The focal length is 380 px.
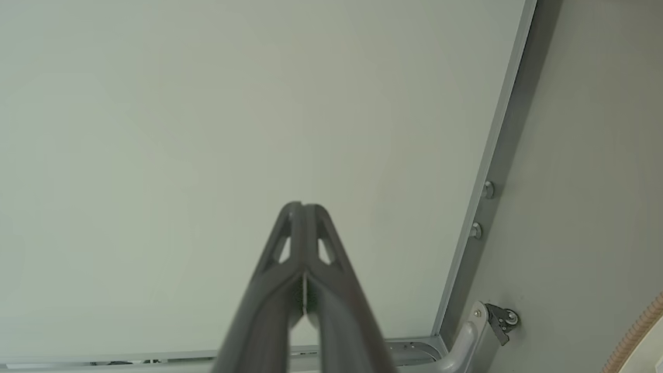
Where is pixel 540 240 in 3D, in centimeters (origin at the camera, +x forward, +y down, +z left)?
(69.7, 9.5, -36.2)

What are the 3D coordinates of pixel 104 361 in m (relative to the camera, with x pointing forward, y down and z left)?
(0.825, 0.409, 0.526)

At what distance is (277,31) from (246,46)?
5.3cm

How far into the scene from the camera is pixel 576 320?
2.042ft

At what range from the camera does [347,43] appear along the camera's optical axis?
1.933 ft

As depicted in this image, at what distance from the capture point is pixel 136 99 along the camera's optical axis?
0.567 meters

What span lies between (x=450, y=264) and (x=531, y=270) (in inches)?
6.53

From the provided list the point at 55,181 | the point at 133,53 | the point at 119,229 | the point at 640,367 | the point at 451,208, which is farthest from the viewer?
the point at 451,208

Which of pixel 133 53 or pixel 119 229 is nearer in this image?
pixel 133 53

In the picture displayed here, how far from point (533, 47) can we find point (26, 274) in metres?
1.038

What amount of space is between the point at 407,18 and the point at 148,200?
0.527m

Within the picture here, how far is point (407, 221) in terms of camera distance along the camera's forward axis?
0.774 metres

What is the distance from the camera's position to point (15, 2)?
0.471 meters

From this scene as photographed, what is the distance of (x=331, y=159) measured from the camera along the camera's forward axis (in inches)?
26.77

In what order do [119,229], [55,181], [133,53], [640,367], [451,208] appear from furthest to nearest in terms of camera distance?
[451,208] > [119,229] > [55,181] > [133,53] > [640,367]

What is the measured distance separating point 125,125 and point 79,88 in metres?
0.085

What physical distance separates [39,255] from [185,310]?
30.2 cm

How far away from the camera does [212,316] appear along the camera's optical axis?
802 mm

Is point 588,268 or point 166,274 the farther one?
point 166,274

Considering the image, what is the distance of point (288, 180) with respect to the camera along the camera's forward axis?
68.5 cm

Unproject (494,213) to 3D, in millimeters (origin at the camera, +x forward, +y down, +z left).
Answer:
(830, 57, -338)

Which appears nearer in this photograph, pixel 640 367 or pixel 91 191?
pixel 640 367

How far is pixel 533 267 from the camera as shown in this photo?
2.353ft
